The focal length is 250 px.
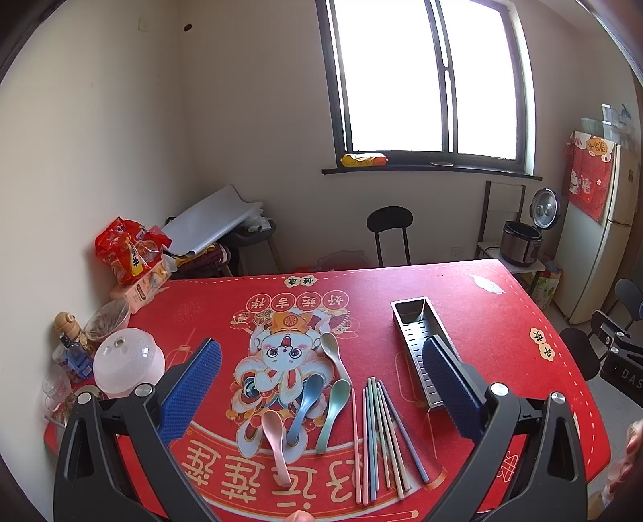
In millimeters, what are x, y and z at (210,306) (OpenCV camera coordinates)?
(-332, 118, 697)

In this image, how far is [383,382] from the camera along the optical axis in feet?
1.420

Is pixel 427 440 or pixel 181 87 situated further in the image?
pixel 181 87

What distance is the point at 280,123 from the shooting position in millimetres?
1176

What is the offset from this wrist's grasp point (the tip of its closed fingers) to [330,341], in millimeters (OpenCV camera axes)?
(24, 128, 395)

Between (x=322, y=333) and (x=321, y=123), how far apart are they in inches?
43.64

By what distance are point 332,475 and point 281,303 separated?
471 millimetres

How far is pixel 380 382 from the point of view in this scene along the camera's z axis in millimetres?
430

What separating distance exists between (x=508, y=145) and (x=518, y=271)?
0.916m

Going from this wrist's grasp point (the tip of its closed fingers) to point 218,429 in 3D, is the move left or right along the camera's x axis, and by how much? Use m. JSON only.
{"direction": "left", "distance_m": 0.191}

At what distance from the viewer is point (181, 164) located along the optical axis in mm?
1165

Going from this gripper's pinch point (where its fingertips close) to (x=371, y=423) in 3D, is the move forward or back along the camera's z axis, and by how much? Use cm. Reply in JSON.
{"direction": "forward", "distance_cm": 22.8}

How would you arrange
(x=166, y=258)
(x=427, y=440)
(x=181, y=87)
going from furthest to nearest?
(x=181, y=87), (x=166, y=258), (x=427, y=440)

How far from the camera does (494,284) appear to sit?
0.620 m

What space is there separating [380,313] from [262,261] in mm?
1059

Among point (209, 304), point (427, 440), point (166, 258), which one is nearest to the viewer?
point (427, 440)

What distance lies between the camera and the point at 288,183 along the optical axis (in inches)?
52.66

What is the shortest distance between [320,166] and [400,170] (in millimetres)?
449

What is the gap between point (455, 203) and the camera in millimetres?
1329

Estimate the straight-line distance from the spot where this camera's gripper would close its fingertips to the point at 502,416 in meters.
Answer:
0.099

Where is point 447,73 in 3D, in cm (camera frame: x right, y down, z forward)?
(77.3, -117.0, 99.7)

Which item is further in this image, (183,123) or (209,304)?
(183,123)

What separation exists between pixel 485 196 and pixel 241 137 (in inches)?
60.18

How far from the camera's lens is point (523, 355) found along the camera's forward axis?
0.394 m

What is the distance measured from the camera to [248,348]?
54.6 centimetres

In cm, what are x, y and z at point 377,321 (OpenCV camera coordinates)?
(14.0, 13.1, 57.8)
